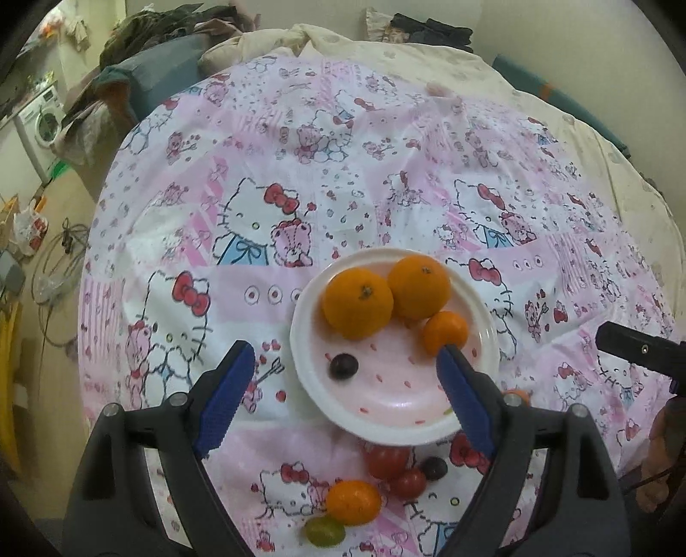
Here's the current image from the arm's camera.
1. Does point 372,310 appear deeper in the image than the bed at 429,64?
No.
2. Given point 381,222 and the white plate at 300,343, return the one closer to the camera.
The white plate at 300,343.
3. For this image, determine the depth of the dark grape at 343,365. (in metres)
Approx. 0.215 meters.
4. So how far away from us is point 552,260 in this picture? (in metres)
Approx. 0.299 meters.
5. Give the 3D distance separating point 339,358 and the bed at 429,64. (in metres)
Approx. 1.199 meters.
